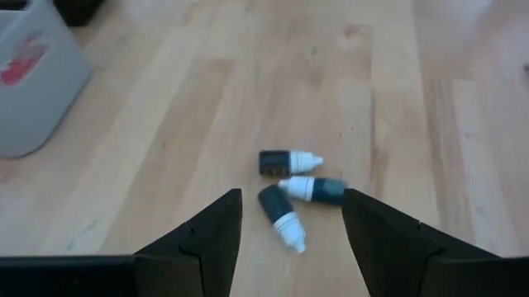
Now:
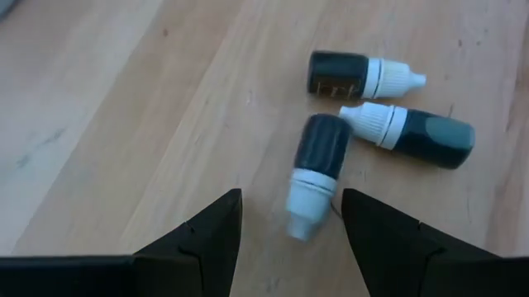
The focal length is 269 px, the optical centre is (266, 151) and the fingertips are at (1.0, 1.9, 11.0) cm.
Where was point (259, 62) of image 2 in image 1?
[228, 159]
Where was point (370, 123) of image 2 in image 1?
[296, 188]
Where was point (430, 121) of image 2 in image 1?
[326, 182]
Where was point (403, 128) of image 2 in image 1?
[313, 188]
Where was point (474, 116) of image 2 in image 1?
[353, 175]
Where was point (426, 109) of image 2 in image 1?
[325, 175]
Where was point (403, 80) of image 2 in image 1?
[310, 161]
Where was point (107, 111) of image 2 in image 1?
[129, 203]
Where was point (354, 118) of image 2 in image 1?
[287, 186]
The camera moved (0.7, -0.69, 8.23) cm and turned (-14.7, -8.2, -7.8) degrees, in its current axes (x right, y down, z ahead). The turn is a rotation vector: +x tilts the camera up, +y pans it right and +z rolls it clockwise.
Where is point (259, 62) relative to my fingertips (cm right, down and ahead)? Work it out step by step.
In image 1: (228, 159)
Lens distortion: small
Corrected for the turn = (228, 159) rotated by (14.7, 8.2, 7.8) degrees = (270, 87)
Shift in y = 87 − 62 = 25 px
Pixels from centre = 87 − 151 = -64 px
Depth = (focal length × move down − pixels from centre × move ahead) / shift = (269 × (-0.69) − (-64) × 8.23) / 25 = (-185.61 − (-526.72)) / 25 = 341.11 / 25 = 13.6 cm
Right of the camera = (x − centre x) × depth / focal length = (259 − 266) × 13.6 / 269 = -0.4 cm
Down from the camera = (y − centre y) × depth / focal length = (62 − 151) × 13.6 / 269 = -4.5 cm
From the fingertips = (right, down, depth) − fingertips = (-0.4, -4.5, 13.6) − (1.0, 1.9, 11.0) = (-1.4, -6.4, 2.6) cm
Would the fingertips close on that exact spot? no
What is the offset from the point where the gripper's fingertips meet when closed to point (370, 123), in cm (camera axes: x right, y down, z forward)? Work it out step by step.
In image 1: (296, 188)
Lens distortion: small
Corrected for the turn = (296, 188) rotated by (14.7, 8.2, 7.8) degrees = (335, 125)
Shift in x = 335 − 370 = -35 px
Pixels from centre = 335 − 266 = 69 px
Depth = (focal length × move right − pixels from centre × move ahead) / shift = (269 × 0.7 − 69 × 8.23) / (-35) = (188.3 − 567.87) / (-35) = -379.57 / (-35) = 10.8 cm
Right of the camera = (x − centre x) × depth / focal length = (370 − 266) × 10.8 / 269 = 4.2 cm
Down from the camera = (y − centre y) × depth / focal length = (123 − 151) × 10.8 / 269 = -1.1 cm
From the fingertips = (right, down, depth) − fingertips = (4.2, -1.1, 10.8) − (1.0, 1.9, 11.0) = (3.2, -3.0, -0.2) cm
Would the fingertips close on that exact spot? no
